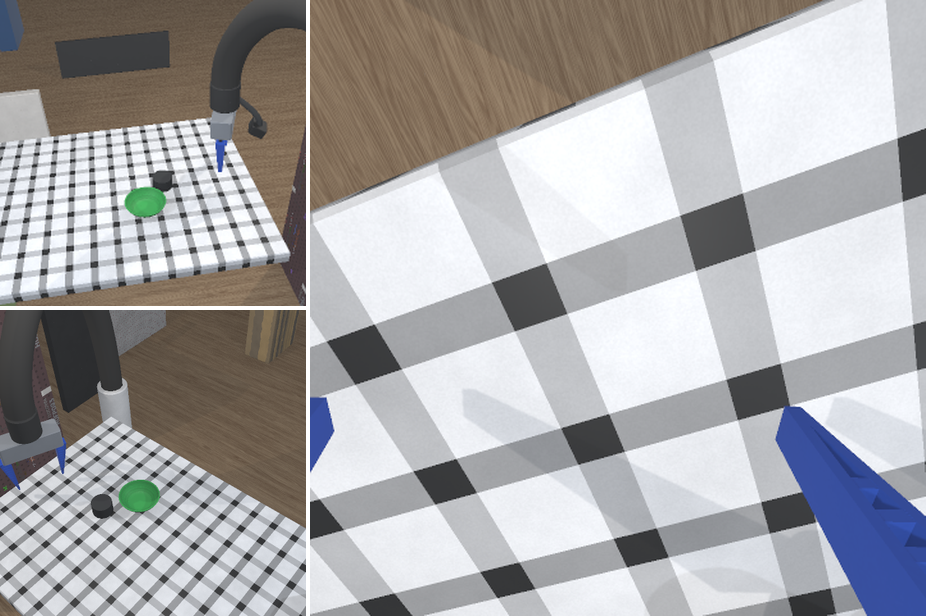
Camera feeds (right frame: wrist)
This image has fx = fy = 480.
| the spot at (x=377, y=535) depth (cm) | 16 |
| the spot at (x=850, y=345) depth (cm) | 14 |
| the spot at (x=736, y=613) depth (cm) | 19 |
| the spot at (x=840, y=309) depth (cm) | 13 |
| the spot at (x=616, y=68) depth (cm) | 78 |
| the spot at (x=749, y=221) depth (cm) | 12 |
